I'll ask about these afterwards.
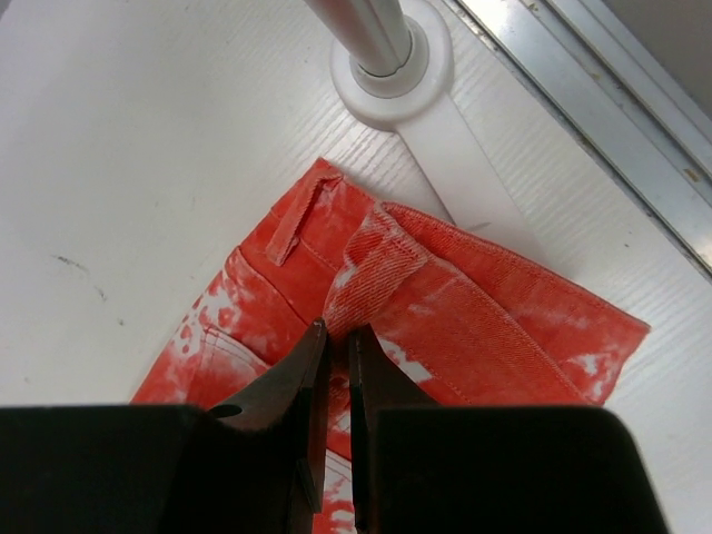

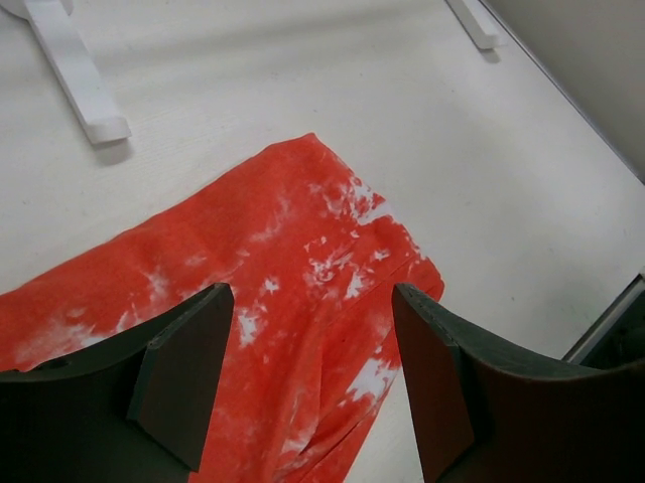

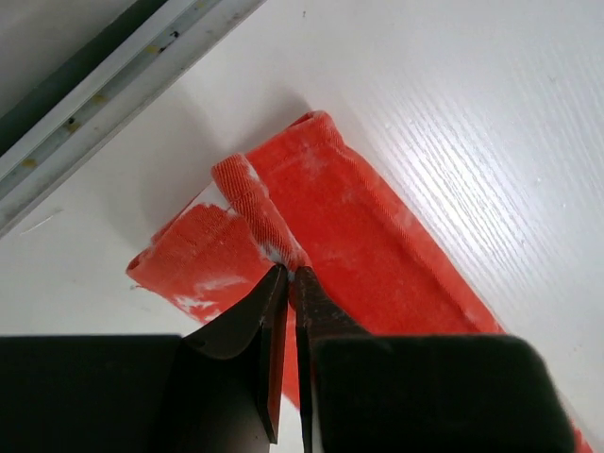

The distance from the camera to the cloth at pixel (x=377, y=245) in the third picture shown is 215 mm.
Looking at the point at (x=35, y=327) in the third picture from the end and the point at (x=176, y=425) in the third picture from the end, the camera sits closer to the point at (x=176, y=425) in the third picture from the end.
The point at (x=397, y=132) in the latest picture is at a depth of 208 mm.
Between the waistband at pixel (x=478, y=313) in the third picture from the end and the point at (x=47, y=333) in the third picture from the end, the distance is 284 mm.
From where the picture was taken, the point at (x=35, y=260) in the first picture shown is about 284 mm away.
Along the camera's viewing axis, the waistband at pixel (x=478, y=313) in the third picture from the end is 184 mm out.
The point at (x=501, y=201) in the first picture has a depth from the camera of 213 mm.
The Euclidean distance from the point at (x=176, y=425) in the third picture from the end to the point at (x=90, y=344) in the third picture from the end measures 306 mm.
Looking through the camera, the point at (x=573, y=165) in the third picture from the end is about 221 mm away.
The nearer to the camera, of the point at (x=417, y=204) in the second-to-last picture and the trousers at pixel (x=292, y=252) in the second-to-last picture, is the trousers at pixel (x=292, y=252) in the second-to-last picture.
